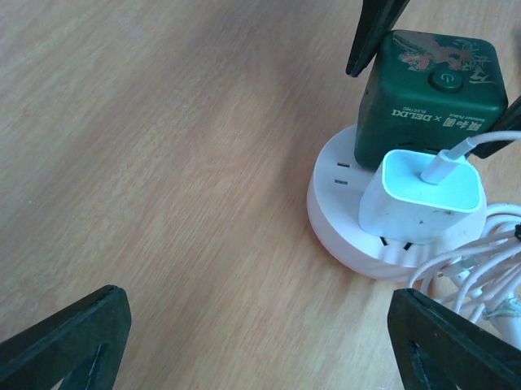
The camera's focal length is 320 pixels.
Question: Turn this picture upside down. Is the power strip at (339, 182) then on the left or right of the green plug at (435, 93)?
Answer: Right

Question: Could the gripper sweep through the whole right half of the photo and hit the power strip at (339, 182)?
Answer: Yes

